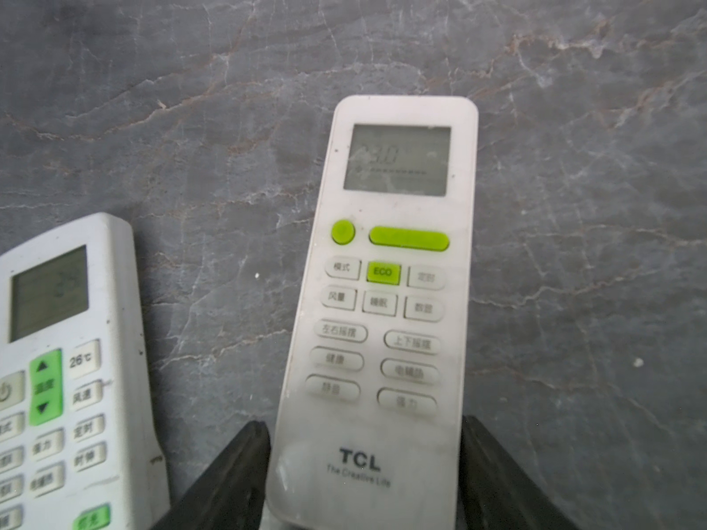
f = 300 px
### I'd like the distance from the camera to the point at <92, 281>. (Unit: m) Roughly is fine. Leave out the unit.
0.12

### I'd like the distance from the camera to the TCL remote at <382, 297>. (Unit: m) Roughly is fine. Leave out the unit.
0.10

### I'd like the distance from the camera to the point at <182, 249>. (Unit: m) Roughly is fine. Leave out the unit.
0.13

